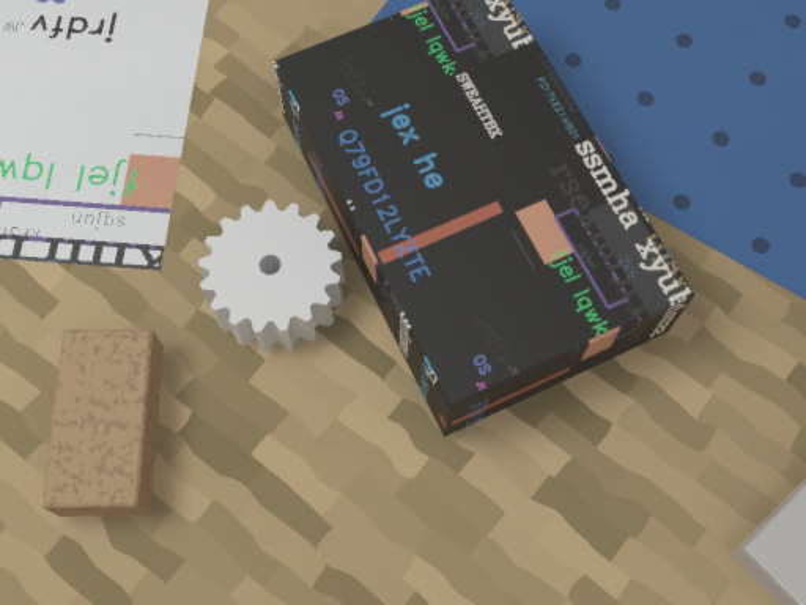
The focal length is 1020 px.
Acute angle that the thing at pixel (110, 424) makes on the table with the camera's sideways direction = 90 deg
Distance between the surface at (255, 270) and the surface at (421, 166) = 0.057 meters
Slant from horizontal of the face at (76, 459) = 0 deg
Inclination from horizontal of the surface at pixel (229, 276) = 0 deg
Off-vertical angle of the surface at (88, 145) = 90 deg
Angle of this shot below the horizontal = 69 deg
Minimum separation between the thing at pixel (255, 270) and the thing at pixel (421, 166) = 0.005 meters
